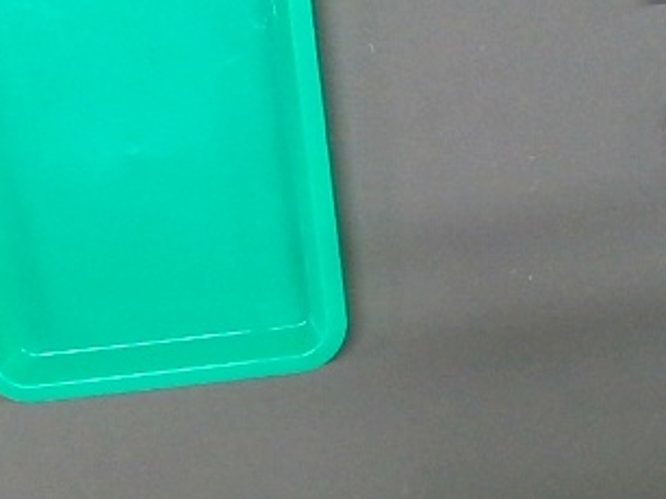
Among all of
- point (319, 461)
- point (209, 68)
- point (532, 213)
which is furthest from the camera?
point (319, 461)

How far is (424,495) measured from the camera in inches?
25.68

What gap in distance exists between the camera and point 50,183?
0.573m

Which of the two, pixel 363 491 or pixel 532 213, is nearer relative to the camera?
pixel 532 213

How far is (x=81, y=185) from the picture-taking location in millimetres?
575

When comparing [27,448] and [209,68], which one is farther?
[27,448]

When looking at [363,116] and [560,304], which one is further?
[560,304]

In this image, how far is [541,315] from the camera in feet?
2.014

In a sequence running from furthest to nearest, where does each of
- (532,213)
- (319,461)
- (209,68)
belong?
(319,461), (532,213), (209,68)

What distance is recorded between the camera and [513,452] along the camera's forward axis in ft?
2.114

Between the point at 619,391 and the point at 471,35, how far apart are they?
0.938 ft

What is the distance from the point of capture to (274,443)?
0.635 metres

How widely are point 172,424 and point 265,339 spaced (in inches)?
4.08

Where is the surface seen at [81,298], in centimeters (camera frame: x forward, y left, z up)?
(59.7, 18.1, -3.5)

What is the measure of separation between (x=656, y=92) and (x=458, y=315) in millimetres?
202

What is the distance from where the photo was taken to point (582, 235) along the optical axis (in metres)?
0.599

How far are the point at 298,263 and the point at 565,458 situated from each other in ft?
0.849

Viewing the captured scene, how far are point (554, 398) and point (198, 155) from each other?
0.317m

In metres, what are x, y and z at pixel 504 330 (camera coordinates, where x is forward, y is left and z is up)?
(0.616, -0.125, -0.060)

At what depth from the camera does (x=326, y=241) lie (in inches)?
22.25

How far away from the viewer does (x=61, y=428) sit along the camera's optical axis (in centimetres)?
62.5

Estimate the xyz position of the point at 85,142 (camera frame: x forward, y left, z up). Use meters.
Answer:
(0.567, 0.168, 0.072)

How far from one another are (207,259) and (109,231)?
7.1cm
